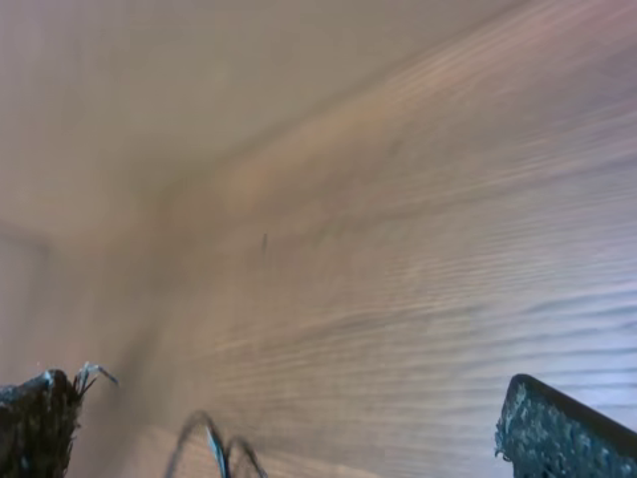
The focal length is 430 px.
camera-to-spot at (305, 37) distance (centimeters): 42
viewer distance to the spot at (343, 396) (centimeters): 36
camera depth of the spot at (155, 102) (centimeters): 54
camera-to-spot at (559, 145) distance (centimeters): 32
